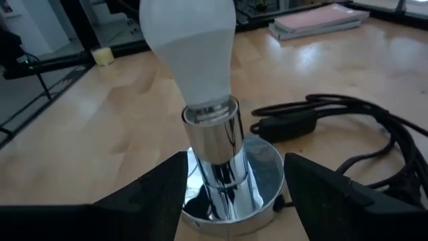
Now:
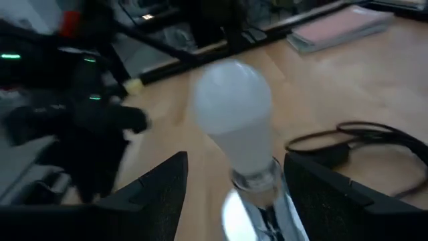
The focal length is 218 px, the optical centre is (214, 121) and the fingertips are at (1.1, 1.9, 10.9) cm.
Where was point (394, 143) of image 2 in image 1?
[362, 113]
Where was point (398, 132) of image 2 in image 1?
[366, 102]
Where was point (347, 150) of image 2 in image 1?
[315, 118]
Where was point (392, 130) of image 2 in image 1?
[360, 102]
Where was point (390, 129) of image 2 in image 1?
[359, 101]
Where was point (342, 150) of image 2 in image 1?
[310, 118]
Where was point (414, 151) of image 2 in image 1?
[380, 121]
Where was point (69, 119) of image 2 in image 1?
out of view
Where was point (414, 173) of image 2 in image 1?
[378, 140]
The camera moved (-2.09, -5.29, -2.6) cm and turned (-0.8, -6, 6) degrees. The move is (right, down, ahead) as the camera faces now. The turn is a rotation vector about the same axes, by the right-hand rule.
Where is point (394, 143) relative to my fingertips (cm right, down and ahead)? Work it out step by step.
In image 1: (362, 113)
Lens distortion: small
With the camera's turn undone = (362, 113) rotated by (0.8, 6, -6) degrees = (396, 91)
Shift in y = 91 - 143 = -52 px
Pixels from centre = 91 - 121 = -30 px
Depth = (focal length · move down - pixels from centre · move ahead) / shift = (218 · (-5.29) - (-30) · (-2.6)) / (-52) = (-1153.22 - 78) / (-52) = -1231.22 / (-52) = 23.7 cm
Right of the camera ≈ 19.9 cm
Down from the camera ≈ 2.4 cm
Offset = (right, down, depth) - fingertips = (19.9, 2.4, 23.7) - (1.1, 1.9, 10.9) = (18.8, 0.5, 12.8) cm
Between the fingers? no
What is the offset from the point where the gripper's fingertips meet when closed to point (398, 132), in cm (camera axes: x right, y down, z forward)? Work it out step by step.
In image 1: (366, 102)
Lens distortion: small
With the camera's turn undone = (366, 102) rotated by (0.8, 6, -6) degrees = (400, 79)
Shift in y = 79 - 132 = -53 px
Pixels from centre = 79 - 121 = -42 px
Depth = (focal length · move down - pixels from centre · move ahead) / shift = (218 · (-5.29) - (-42) · (-2.6)) / (-53) = (-1153.22 - 109.2) / (-53) = -1262.42 / (-53) = 23.8 cm
Right of the camera ≈ 20.4 cm
Down from the camera ≈ 1.3 cm
Offset = (right, down, depth) - fingertips = (20.4, 1.3, 23.8) - (1.1, 1.9, 10.9) = (19.3, -0.6, 12.9) cm
Between the fingers? no
